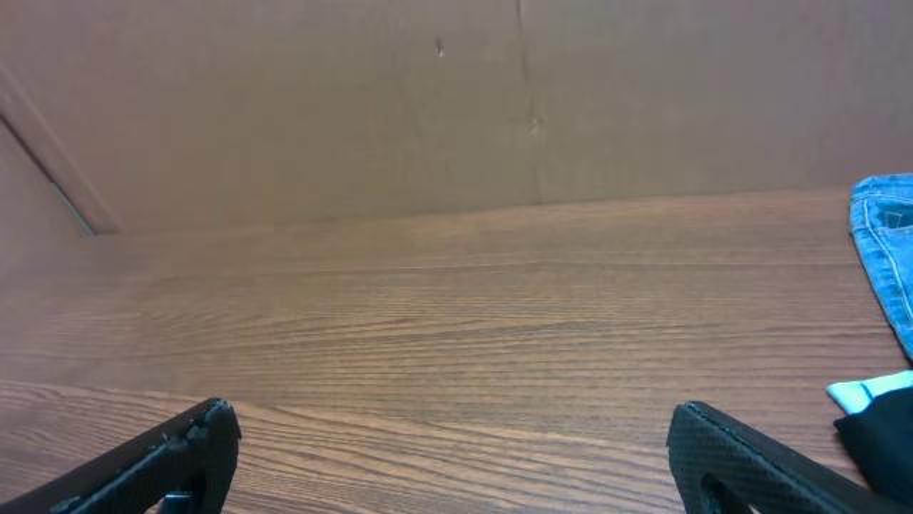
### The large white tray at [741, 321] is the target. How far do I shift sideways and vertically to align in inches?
no large white tray visible

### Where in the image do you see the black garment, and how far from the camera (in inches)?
[883, 434], 9.2 inches

